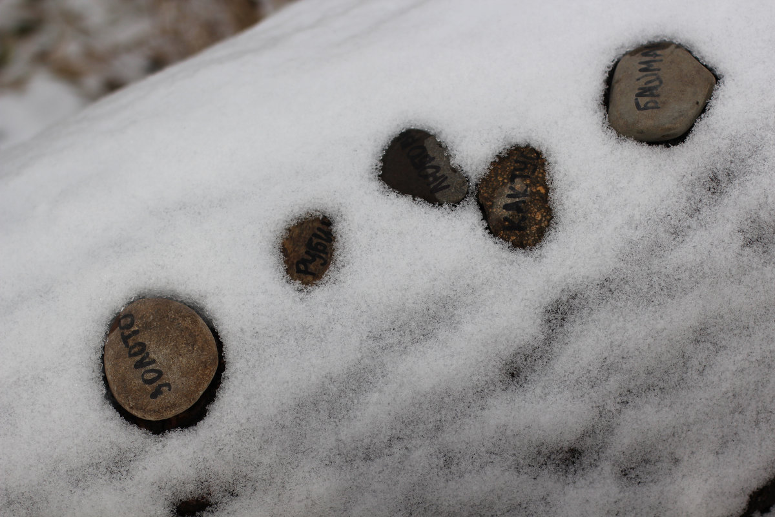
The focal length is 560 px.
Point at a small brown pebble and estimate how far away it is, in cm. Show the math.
Pixel: (158, 358)
Edges: (152, 419), (166, 299)
Size in the image = √((166 − 152)² + (419 − 299)²) = 121 px
Physical size ≈ 3.8 cm
Depth = focal length × physical size ÷ size in the image = 560 × 3.8 ÷ 121 = 17.6 cm
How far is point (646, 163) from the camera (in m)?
0.183
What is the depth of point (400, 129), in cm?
19.0
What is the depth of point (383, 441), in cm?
17.9
